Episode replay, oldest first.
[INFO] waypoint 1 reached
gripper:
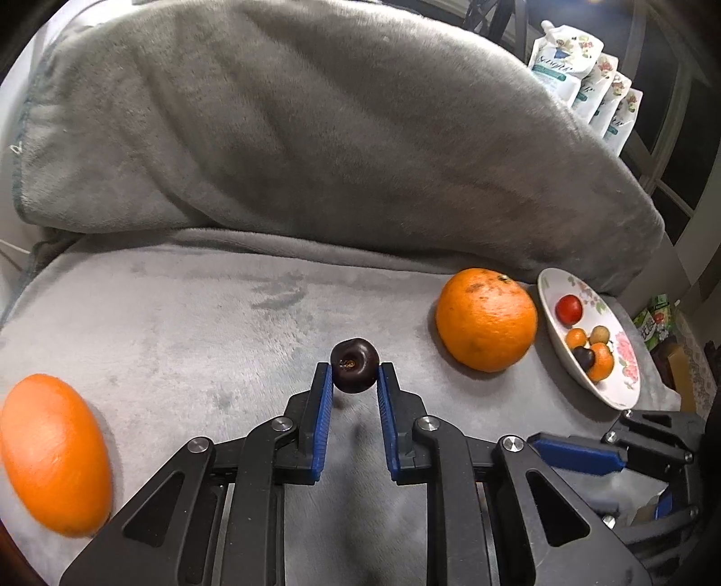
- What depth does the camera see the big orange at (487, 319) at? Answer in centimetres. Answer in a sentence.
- Judging by eye, the big orange at (487, 319) is 14.6cm from the camera.
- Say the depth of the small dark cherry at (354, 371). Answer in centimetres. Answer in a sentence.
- The camera depth at the small dark cherry at (354, 371) is 11.4cm.
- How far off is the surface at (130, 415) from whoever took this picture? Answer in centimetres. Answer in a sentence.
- Judging by eye, the surface at (130, 415) is 9.8cm from the camera.
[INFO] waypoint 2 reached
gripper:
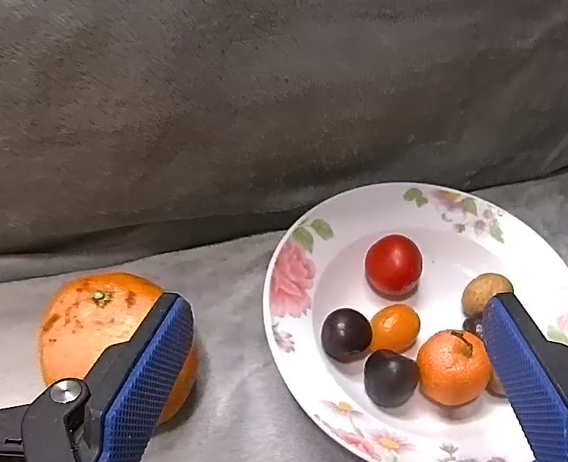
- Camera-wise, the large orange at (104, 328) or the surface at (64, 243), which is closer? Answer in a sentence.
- Out of the large orange at (104, 328) and the surface at (64, 243), closest to the camera is the large orange at (104, 328).
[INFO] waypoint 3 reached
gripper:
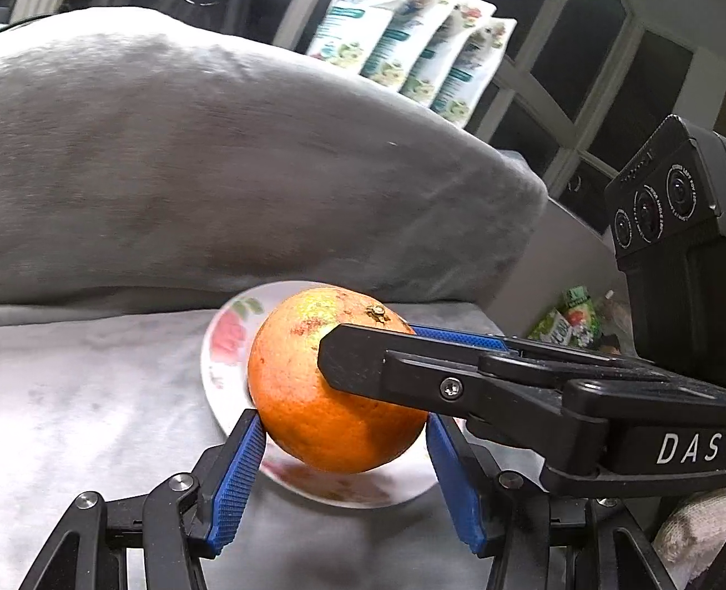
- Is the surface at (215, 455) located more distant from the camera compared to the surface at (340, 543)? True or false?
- false
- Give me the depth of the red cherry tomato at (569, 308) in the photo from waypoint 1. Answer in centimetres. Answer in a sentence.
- Along the camera's viewing axis, the red cherry tomato at (569, 308) in the photo from waypoint 1 is 22.5cm out.
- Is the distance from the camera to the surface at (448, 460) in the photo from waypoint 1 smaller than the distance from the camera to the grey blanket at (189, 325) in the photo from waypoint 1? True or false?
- true
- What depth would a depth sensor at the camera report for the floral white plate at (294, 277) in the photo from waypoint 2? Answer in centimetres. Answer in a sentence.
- The floral white plate at (294, 277) in the photo from waypoint 2 is at a depth of 22.8cm.
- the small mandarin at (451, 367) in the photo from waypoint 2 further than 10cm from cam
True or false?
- true
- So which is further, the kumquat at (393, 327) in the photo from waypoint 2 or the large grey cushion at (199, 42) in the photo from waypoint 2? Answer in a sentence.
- Seen from the camera, of the kumquat at (393, 327) in the photo from waypoint 2 and the large grey cushion at (199, 42) in the photo from waypoint 2 the further one is the kumquat.
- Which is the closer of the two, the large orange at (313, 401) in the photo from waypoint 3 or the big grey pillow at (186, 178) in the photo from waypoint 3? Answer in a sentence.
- Comparing the large orange at (313, 401) in the photo from waypoint 3 with the big grey pillow at (186, 178) in the photo from waypoint 3, the nearer to the camera is the large orange.
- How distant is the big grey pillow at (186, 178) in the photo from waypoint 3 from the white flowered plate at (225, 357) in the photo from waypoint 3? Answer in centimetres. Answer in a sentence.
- From the white flowered plate at (225, 357) in the photo from waypoint 3 to the big grey pillow at (186, 178) in the photo from waypoint 3 it is 10.8cm.
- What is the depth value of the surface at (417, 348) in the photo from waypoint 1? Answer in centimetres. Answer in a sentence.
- Looking through the camera, the surface at (417, 348) in the photo from waypoint 1 is about 17.6cm away.
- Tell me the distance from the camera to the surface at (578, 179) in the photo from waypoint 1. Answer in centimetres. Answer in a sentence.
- The depth of the surface at (578, 179) in the photo from waypoint 1 is 17.3cm.
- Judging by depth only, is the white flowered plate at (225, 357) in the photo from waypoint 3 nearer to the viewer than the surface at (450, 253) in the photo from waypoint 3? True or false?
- true
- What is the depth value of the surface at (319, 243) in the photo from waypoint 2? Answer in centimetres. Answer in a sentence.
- From the lens, the surface at (319, 243) in the photo from waypoint 2 is about 24.6cm away.
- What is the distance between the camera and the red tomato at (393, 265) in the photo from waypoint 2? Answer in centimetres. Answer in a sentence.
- Seen from the camera, the red tomato at (393, 265) in the photo from waypoint 2 lies at a depth of 23.3cm.
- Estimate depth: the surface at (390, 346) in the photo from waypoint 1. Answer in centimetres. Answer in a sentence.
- The surface at (390, 346) in the photo from waypoint 1 has a depth from the camera of 17.1cm.
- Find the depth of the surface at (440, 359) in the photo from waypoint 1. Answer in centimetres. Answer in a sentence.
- The range from the camera to the surface at (440, 359) in the photo from waypoint 1 is 17.4cm.
